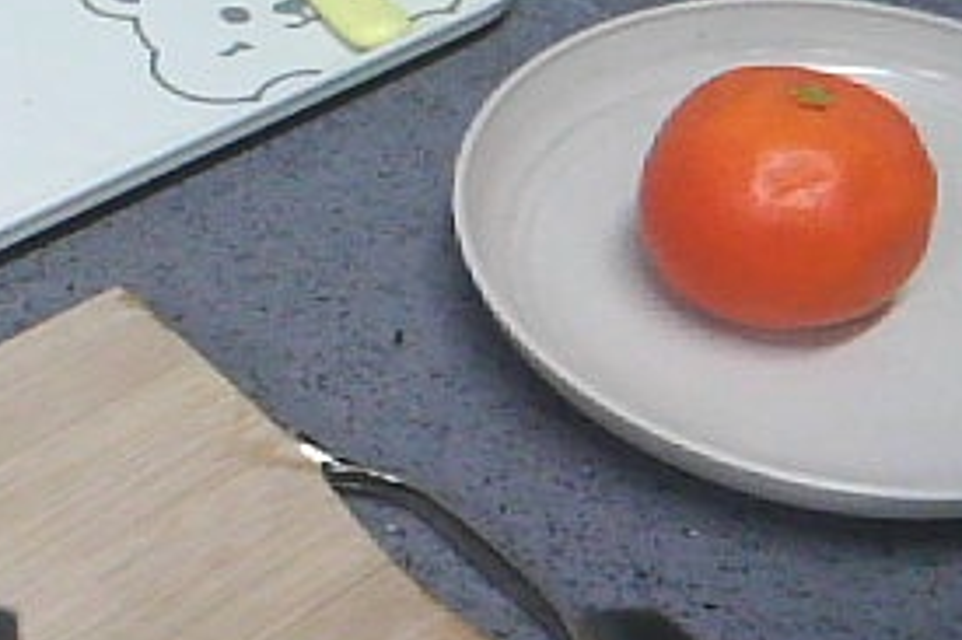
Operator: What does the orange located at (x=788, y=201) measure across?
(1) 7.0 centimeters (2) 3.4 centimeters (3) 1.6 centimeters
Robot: (1)
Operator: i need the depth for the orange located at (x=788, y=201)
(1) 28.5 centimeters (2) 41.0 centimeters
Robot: (2)
